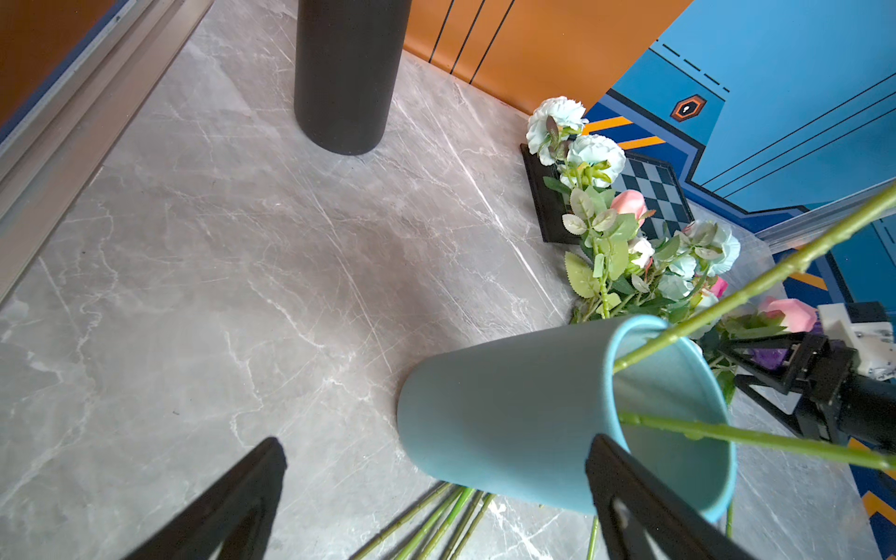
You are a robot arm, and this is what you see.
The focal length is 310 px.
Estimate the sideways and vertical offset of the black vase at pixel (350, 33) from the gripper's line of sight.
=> Left: 6.9 cm, then up: 13.5 cm.
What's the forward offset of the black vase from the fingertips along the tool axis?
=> 23.8 cm.
